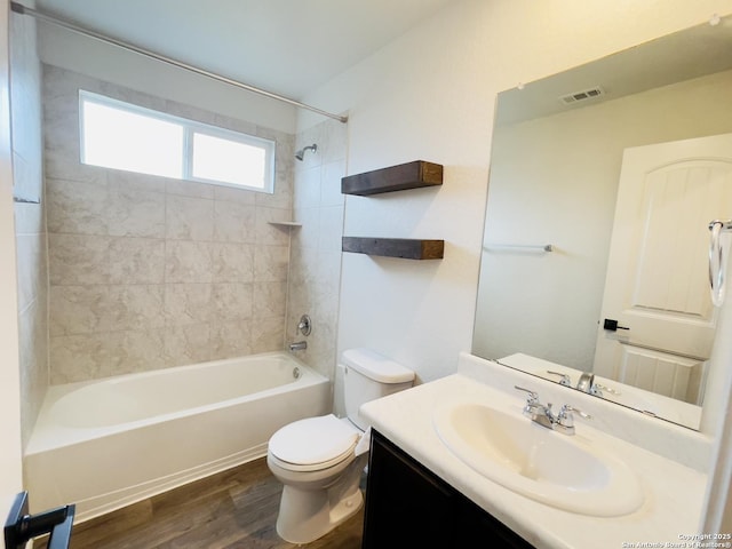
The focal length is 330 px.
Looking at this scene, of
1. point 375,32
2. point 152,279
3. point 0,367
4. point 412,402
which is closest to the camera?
point 0,367

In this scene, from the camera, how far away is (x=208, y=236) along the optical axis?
97.1 inches

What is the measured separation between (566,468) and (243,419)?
1746mm

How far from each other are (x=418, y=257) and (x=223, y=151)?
6.37 ft

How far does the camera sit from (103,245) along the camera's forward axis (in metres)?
2.11

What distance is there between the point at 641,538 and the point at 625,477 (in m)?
0.18

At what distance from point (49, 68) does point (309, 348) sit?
235 cm

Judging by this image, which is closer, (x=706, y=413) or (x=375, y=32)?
(x=706, y=413)

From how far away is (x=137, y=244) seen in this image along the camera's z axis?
2.22 metres

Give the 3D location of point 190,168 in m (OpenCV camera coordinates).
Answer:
(-1.30, -0.78, 2.42)

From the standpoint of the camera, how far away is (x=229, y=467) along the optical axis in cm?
200

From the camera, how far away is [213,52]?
6.77ft

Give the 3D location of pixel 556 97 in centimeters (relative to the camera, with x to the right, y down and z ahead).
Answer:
(72, -67, 124)

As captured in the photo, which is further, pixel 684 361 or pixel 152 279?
pixel 152 279

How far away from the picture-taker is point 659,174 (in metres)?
1.01

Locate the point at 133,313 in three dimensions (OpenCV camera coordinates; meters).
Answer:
(-1.61, 0.27, 2.26)

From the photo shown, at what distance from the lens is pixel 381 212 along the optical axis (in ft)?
6.38

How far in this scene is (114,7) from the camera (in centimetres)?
170

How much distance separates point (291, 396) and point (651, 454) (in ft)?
6.06

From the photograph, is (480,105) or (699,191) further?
(480,105)

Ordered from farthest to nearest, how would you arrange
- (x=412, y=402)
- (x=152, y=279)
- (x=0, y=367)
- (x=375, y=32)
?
(x=152, y=279)
(x=375, y=32)
(x=412, y=402)
(x=0, y=367)

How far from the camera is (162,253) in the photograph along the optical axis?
2.31 metres

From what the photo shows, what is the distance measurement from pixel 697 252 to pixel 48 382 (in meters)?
3.21
